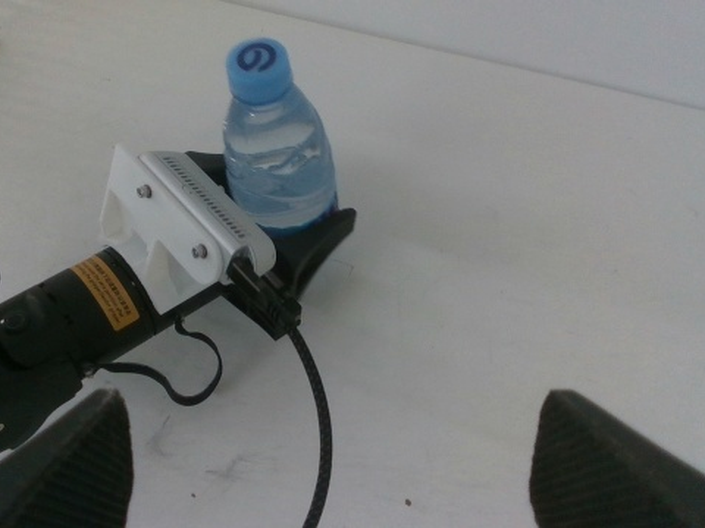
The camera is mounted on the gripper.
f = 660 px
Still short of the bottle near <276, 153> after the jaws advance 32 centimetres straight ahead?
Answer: no
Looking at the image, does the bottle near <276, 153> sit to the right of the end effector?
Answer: no
